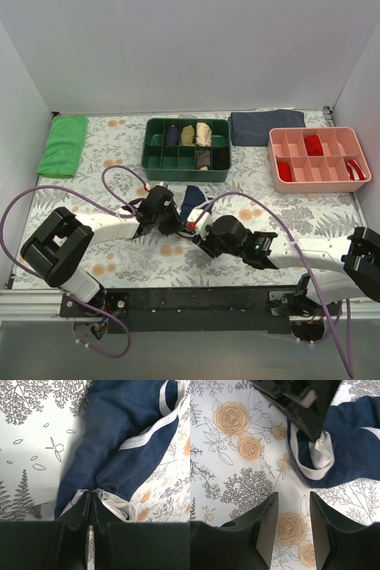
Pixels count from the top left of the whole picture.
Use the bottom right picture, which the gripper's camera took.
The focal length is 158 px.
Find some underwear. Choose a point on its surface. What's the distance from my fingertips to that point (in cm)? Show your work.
Where the fingertips would meet: pixel (293, 495), depth ≈ 14.9 cm
Underwear: pixel (367, 453), depth ≈ 17.7 cm
Forward = object depth - fingertip depth = 17.7 - 14.9 = 2.8 cm
Right of the fingertips ≈ 8.3 cm
Down from the fingertips ≈ -4.4 cm
Total distance = sqrt(forward^2 + right^2 + down^2) = sqrt(2.8^2 + 8.3^2 + (-4.4)^2) = 9.8 cm
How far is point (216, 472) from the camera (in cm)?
17.9
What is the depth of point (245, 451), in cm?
18.4
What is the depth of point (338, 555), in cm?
5.9
